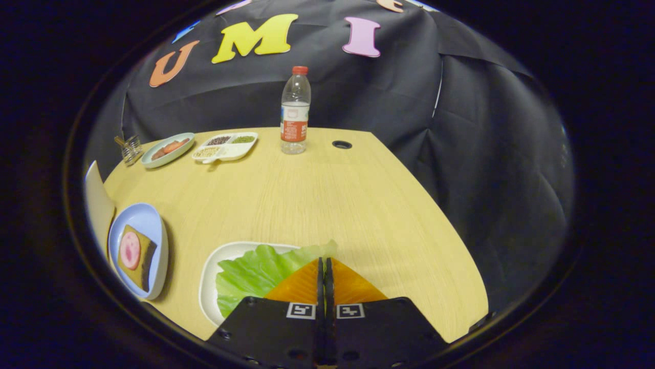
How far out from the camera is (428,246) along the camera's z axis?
20.5cm

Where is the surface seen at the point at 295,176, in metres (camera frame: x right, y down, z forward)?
(-0.071, -0.026, 0.311)

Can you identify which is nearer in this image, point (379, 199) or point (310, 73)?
point (379, 199)

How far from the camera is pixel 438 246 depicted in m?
0.204

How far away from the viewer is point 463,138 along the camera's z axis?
48.5 centimetres

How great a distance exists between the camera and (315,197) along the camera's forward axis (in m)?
0.271

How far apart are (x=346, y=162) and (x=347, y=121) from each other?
1.378ft

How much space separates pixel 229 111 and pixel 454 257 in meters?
0.885

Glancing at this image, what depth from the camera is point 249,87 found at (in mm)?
486

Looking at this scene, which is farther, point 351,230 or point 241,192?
point 241,192

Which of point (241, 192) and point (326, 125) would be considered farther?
point (326, 125)

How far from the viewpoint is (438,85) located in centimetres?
50.8

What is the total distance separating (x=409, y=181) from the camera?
1.138ft

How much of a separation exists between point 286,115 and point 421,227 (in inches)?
14.43

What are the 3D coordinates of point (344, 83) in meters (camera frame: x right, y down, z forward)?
(0.051, -0.512, 0.565)

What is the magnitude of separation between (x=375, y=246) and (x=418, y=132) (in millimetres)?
767

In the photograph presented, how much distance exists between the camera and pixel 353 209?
0.256 metres
